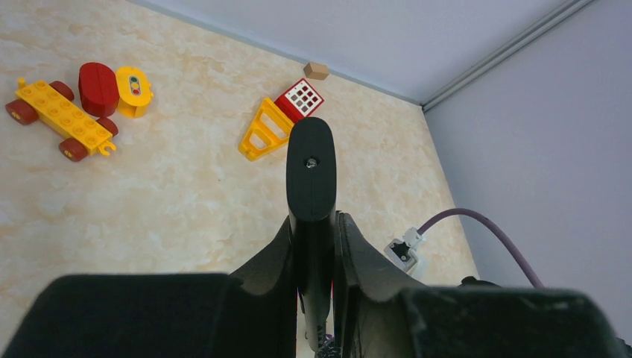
Let me know the depth of the spot at pixel (455, 317). Answer in cm.
approx. 3.7 centimeters

Which has more distance from the camera: the spot at pixel (19, 223) or the slim black bar at (311, 168)?
the spot at pixel (19, 223)

Is the spot at pixel (165, 92) nearer than 80 centimeters to the camera or not? Return a boolean.
true

